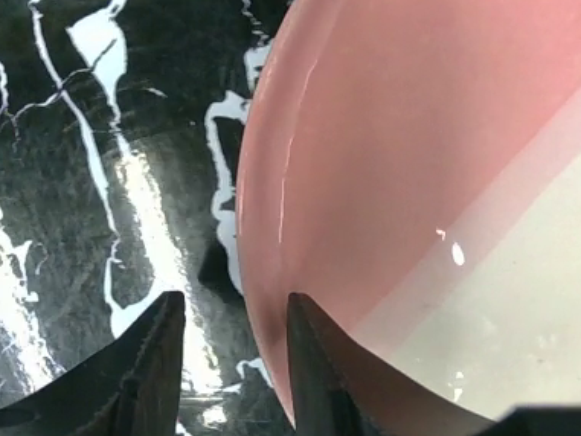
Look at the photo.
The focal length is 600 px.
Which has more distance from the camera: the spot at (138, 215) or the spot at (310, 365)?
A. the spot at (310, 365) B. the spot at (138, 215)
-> B
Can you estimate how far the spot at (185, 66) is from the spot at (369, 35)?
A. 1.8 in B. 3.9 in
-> A
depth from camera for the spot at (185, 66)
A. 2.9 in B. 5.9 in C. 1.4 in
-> B
